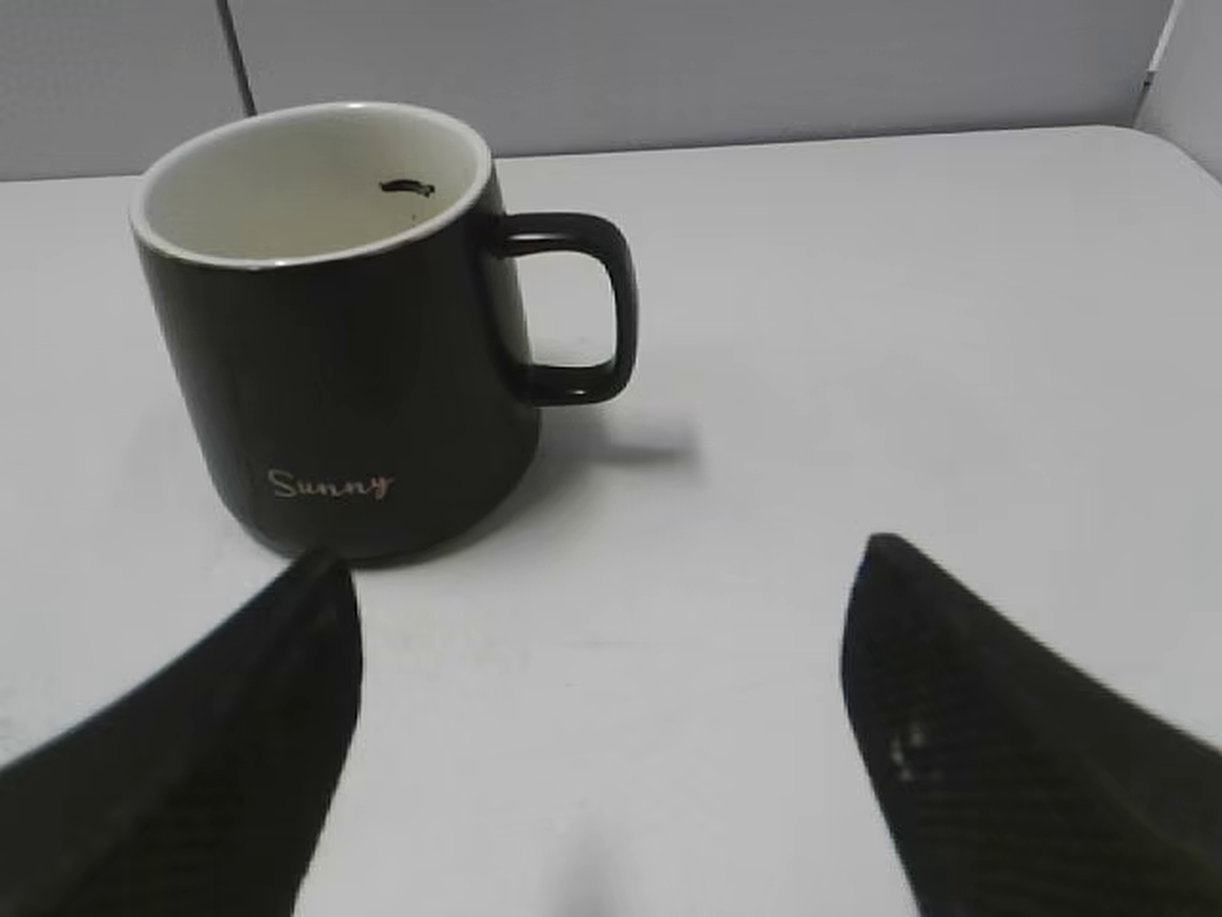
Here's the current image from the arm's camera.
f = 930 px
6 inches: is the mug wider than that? Nope
